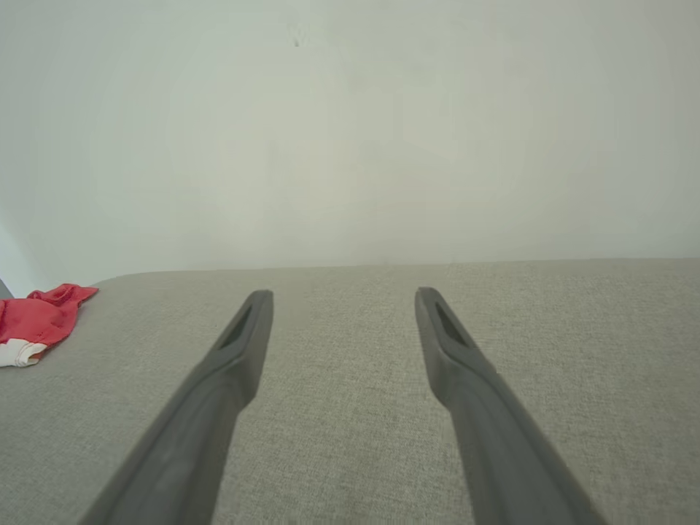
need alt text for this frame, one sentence Two grey gripper fingers reach over a plain grey fabric-like surface, with a crumpled red and white cloth off to the left.
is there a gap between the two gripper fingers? Yes, the two fingers are apart with nothing held between them.
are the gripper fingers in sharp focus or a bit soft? a bit soft
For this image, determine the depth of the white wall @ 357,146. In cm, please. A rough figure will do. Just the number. 50
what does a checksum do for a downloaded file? It lets you check that the file wasn't corrupted or changed along the way.
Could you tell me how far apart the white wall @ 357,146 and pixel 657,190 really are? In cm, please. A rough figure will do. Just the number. 36
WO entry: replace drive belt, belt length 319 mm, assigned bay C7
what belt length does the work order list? The work order lists a belt length of 319 mm.
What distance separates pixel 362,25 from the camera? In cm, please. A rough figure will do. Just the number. 43
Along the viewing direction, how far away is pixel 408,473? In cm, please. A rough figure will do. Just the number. 16
